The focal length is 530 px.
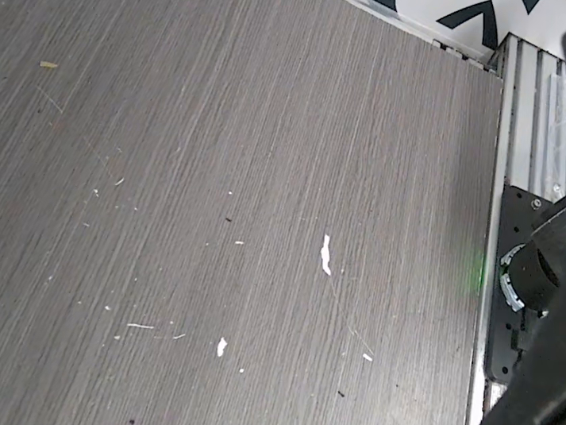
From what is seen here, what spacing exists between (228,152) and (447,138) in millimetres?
226

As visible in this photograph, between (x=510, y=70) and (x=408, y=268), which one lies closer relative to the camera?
(x=408, y=268)

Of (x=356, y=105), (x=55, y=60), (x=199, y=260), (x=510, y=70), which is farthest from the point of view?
(x=510, y=70)

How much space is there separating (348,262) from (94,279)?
0.634 feet

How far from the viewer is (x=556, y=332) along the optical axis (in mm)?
80

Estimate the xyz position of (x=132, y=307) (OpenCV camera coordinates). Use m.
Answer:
(-0.102, 0.066, 0.428)

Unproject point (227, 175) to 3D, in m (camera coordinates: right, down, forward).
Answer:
(-0.040, -0.028, 0.487)

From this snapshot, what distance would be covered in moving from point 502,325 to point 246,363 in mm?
231

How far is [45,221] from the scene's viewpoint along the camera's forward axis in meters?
0.446

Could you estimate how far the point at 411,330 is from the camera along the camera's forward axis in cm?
45.2

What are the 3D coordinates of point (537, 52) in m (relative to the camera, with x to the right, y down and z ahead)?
(0.323, -0.192, 0.634)

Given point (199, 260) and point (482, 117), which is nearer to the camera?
point (199, 260)

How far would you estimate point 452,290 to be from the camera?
47.6cm

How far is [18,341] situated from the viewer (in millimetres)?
407

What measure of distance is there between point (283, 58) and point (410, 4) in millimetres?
210

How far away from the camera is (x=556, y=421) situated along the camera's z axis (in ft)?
0.262

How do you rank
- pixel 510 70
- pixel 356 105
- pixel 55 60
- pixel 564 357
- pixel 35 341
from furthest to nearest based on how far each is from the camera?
pixel 510 70, pixel 356 105, pixel 55 60, pixel 35 341, pixel 564 357

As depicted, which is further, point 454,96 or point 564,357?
point 454,96

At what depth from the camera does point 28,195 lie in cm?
45.1

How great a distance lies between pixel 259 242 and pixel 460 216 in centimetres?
20.2

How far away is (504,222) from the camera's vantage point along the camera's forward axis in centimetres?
50.6

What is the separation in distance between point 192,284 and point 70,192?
109 millimetres

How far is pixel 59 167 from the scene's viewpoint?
465mm
